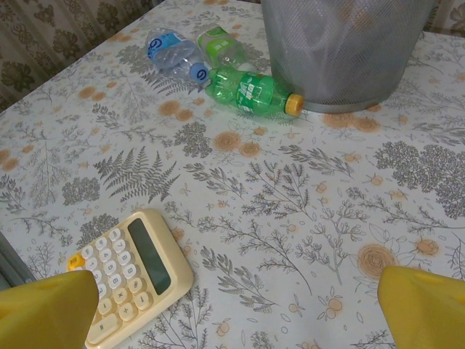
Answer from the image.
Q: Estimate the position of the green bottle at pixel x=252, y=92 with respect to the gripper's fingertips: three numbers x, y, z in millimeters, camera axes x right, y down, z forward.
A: [25, -156, 325]
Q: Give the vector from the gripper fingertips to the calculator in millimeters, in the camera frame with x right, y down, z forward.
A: [-113, 70, 234]
